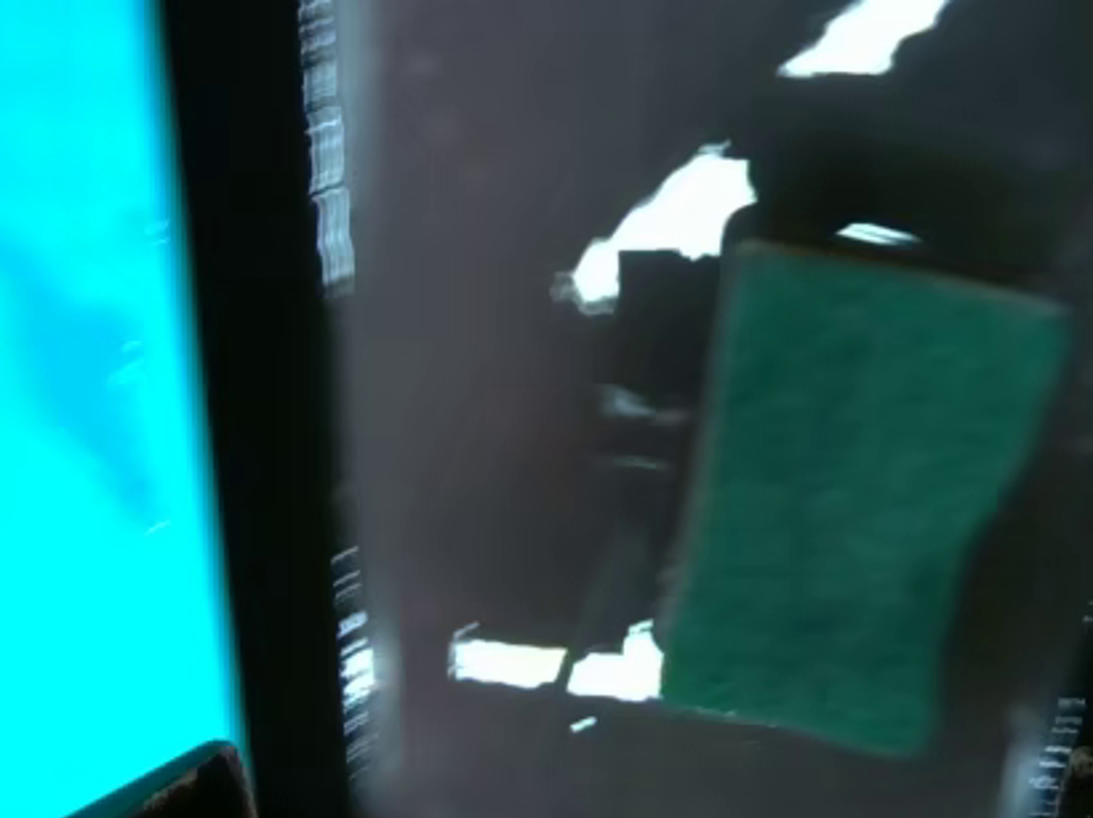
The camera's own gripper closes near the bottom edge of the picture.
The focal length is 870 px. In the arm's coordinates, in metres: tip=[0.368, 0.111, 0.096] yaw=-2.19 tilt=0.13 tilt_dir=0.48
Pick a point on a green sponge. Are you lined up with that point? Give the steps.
Green sponge: at (889, 363)
Going straight down, the gripper lands at: (706, 472)
Error right in the image ≈ 0.036 m
Error up in the image ≈ 0.026 m
Image right, in the arm's axes = (cos(yaw), sin(yaw)) = (cos(-2.19), sin(-2.19)) = (-0.580, -0.814)
Image up, in the arm's axes = (-sin(yaw), cos(yaw)) = (0.814, -0.580)
Move = error right × image right + error up × image up = 0.036 × (-0.580, -0.814) + 0.026 × (0.814, -0.580) = (0.000, -0.044) m
Goal = tip + move = (0.368, 0.111) + (0.000, -0.044) = (0.368, 0.067) m
Length of the move = √(0.000² + (-0.044)²) = 0.044 m
Lined up (within 0.02 m)? 0.044 ≥ 0.02, so no
